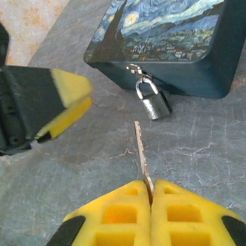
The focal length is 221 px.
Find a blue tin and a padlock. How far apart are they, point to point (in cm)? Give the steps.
Blue tin: pixel (167, 21), depth ≈ 22.2 cm
Padlock: pixel (154, 102), depth ≈ 25.4 cm
Offset in the image plane ≈ 8.3 cm
Depth offset = 25.4 - 22.2 = 3.2 cm
Distance = √(offset in the image plane² + depth offset²) = √(8.3² + 3.2²) = 8.9 cm
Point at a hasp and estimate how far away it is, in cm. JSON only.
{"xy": [133, 68], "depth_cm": 23.8}
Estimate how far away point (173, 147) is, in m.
0.244
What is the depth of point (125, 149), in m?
0.278
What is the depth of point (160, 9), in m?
0.237
